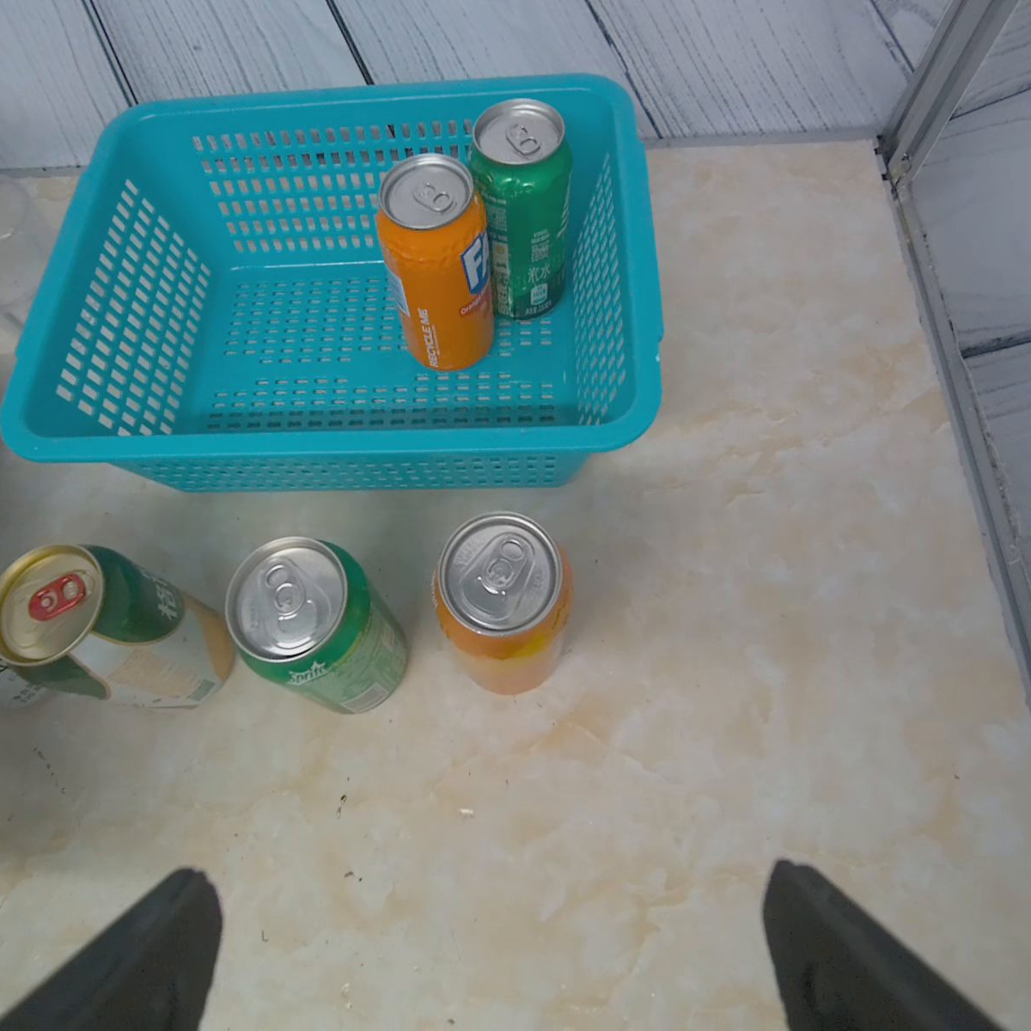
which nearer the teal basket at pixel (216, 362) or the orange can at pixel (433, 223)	orange can
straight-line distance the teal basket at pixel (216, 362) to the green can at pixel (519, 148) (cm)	26
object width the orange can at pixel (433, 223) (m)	0.06
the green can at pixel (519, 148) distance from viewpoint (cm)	33
